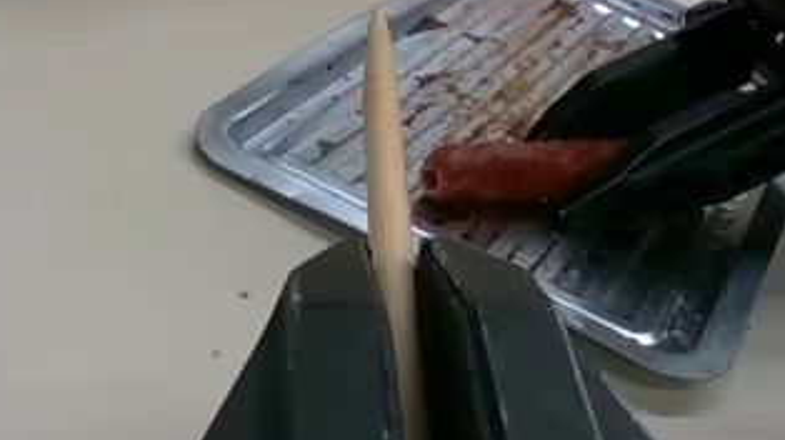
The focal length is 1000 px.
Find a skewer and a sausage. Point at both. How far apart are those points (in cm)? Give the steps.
Skewer: pixel (388, 181), depth ~ 11.3 cm
Sausage: pixel (518, 168), depth ~ 24.9 cm
Difference across the image ~ 4.2 cm
Depth difference = 24.9 - 11.3 = 13.6 cm
Distance = sqrt(difference across the image**2 + depth difference**2) = sqrt(4.2**2 + 13.6**2) = 14.2 cm
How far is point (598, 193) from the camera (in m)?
0.247
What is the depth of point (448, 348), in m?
0.078
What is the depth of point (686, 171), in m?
0.246
